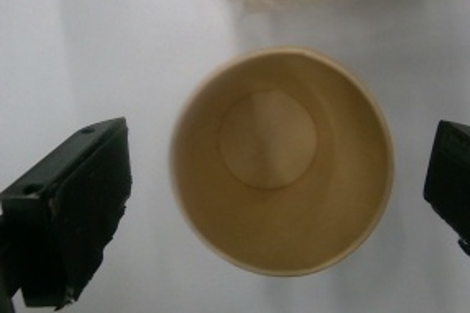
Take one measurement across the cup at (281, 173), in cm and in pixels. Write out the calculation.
Physical size ≈ 7.3 cm
Edges: (281, 48), (281, 274)
Apparent size = 274 - 48 = 226 px
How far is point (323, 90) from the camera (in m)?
0.146
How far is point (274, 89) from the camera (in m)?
0.189
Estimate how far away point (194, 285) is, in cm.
20.2
